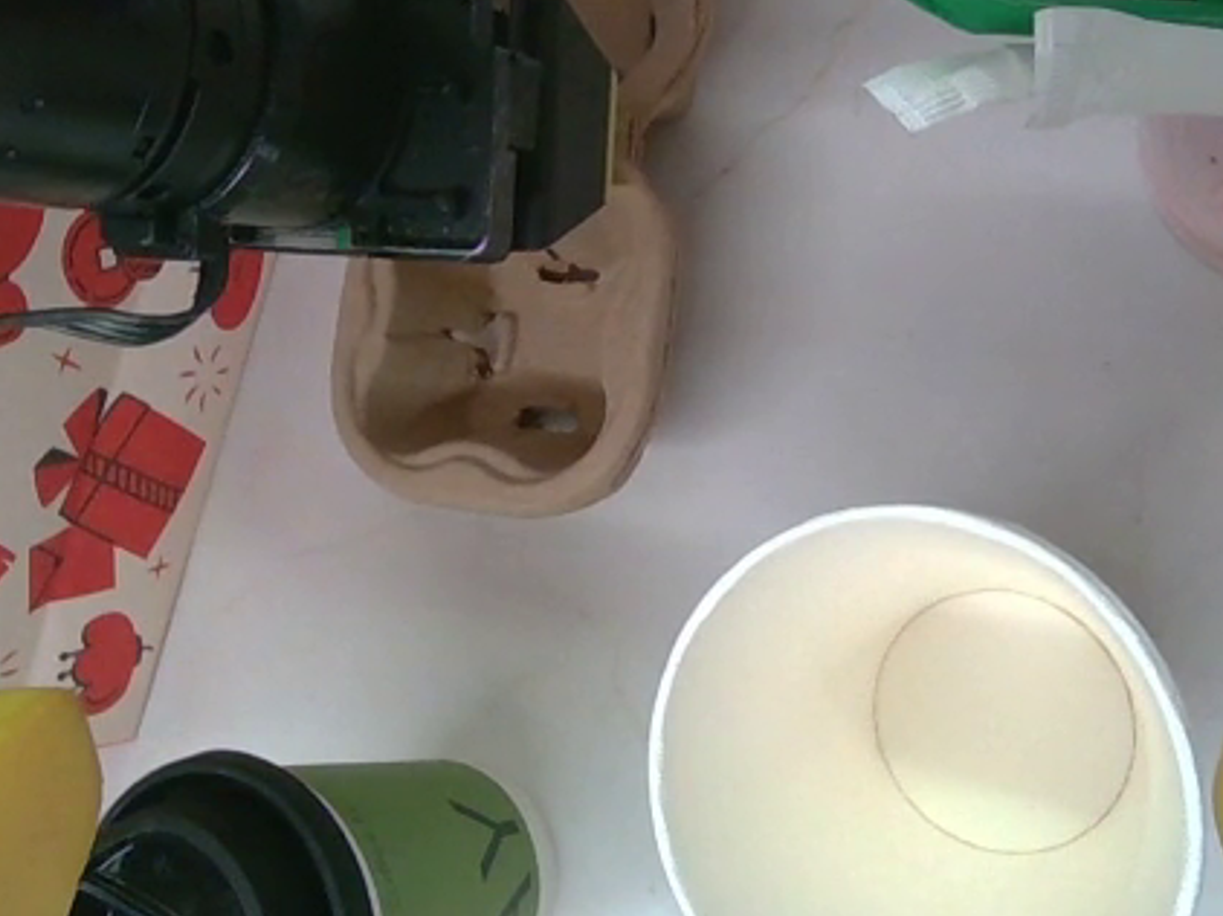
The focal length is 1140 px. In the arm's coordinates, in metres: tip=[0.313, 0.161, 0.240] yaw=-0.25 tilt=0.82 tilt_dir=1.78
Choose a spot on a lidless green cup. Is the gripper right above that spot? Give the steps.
Lidless green cup: pixel (923, 778)
Going straight down, the gripper lands at: (1012, 671)
Gap right in the image ≈ -0.022 m
Gap up in the image ≈ -0.025 m
Image right, in the arm's axes = (cos(yaw), sin(yaw)) = (cos(-0.25), sin(-0.25)) = (0.969, -0.247)
Image up, in the arm's axes = (-sin(yaw), cos(yaw)) = (0.247, 0.969)
Move = gap right · image right + gap up · image up = -0.022 · (0.969, -0.247) + (-0.025) · (0.247, 0.969) = (-0.027, -0.019) m
New position = tip + move = (0.313, 0.161) + (-0.027, -0.019) = (0.286, 0.142) m
Length of the move = √((-0.027)² + (-0.019)²) = 0.033 m
Lined up (within 0.02 m)? 0.033 ≥ 0.02, so no
